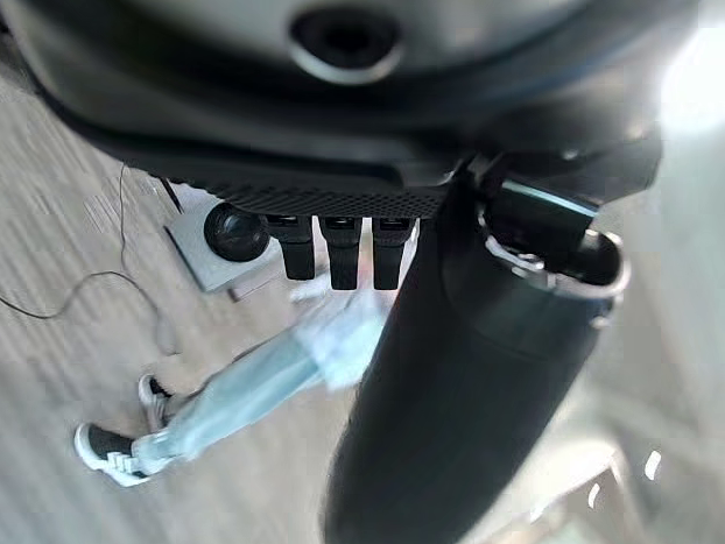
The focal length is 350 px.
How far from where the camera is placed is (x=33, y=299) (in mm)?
1015

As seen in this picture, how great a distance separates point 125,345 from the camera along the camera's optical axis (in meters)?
1.243

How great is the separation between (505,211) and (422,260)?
29 millimetres

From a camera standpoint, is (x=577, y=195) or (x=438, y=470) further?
(x=438, y=470)

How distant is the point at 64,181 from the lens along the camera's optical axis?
4.473ft

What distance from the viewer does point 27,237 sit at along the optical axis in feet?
3.600

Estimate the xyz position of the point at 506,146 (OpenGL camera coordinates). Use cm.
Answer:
(2.5, 2.2, -6.2)

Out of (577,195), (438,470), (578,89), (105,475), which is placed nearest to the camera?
(578,89)

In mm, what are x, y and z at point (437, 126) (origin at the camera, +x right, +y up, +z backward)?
(11, 22, -53)

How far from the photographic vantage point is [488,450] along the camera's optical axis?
89mm

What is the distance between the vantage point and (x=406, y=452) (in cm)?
10.2

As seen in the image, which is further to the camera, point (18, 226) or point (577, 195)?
point (18, 226)

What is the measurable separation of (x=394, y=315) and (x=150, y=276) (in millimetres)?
1712

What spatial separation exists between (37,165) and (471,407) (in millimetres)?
1700

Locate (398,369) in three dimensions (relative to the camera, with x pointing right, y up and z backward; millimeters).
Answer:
(10, -28, -101)

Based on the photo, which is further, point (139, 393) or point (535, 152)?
point (139, 393)

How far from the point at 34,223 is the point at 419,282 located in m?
1.478

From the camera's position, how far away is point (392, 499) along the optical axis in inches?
4.01

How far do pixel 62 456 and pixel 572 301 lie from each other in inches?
48.51

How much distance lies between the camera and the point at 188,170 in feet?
0.209

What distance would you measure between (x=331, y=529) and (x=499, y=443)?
0.088 metres

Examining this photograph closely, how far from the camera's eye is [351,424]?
0.120 m

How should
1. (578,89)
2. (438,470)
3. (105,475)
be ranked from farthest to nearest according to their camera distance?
1. (105,475)
2. (438,470)
3. (578,89)
